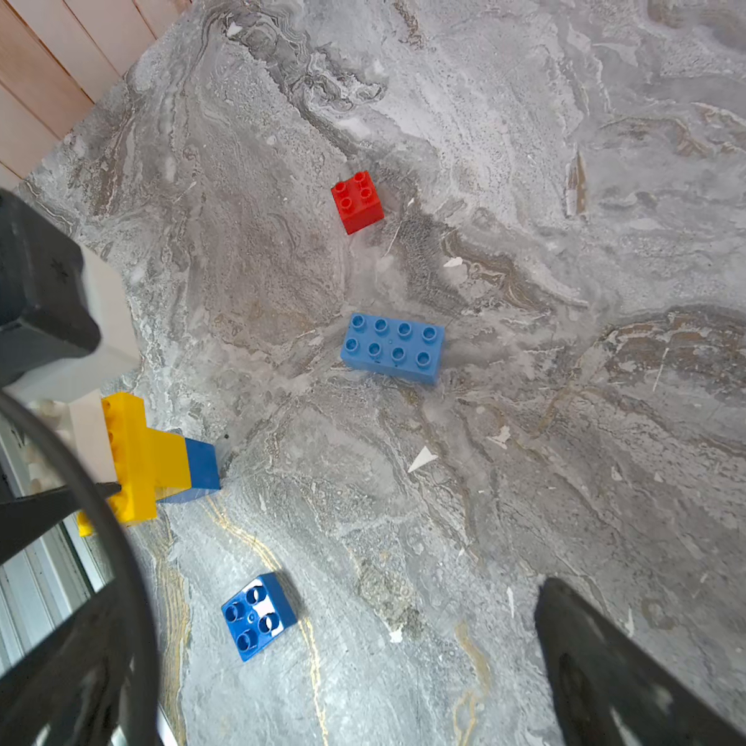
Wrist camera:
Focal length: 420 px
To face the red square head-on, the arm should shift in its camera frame up.
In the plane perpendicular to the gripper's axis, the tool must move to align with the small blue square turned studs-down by 49mm to the left and 149mm down.
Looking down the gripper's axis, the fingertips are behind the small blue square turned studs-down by 99mm.
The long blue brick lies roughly 193mm from the fingertips.
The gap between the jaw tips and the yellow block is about 174mm.
